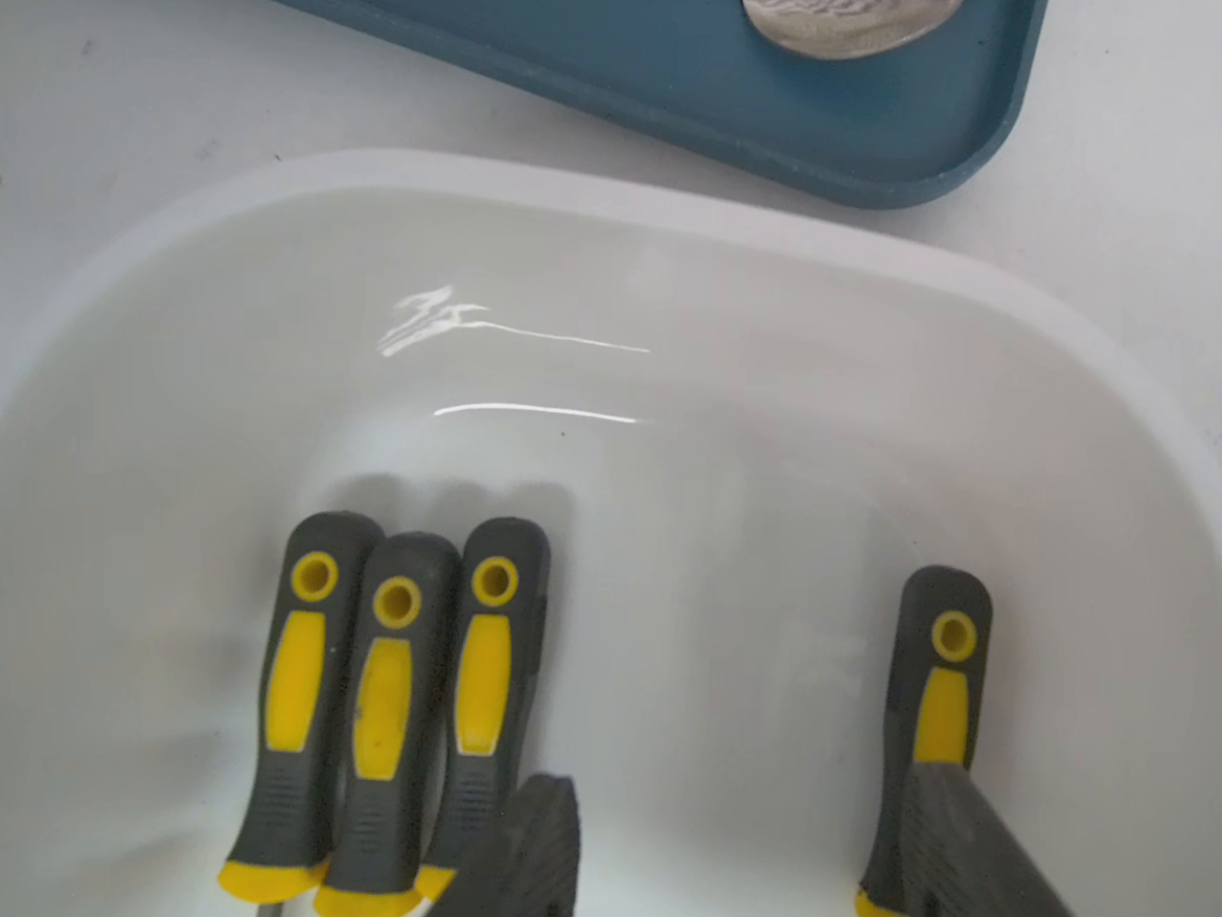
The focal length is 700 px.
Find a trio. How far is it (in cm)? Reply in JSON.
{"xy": [386, 691], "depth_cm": 12.6}
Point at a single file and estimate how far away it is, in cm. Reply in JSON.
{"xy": [938, 672], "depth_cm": 13.2}
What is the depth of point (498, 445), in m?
0.152
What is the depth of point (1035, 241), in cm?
17.7
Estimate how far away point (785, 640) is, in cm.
14.8
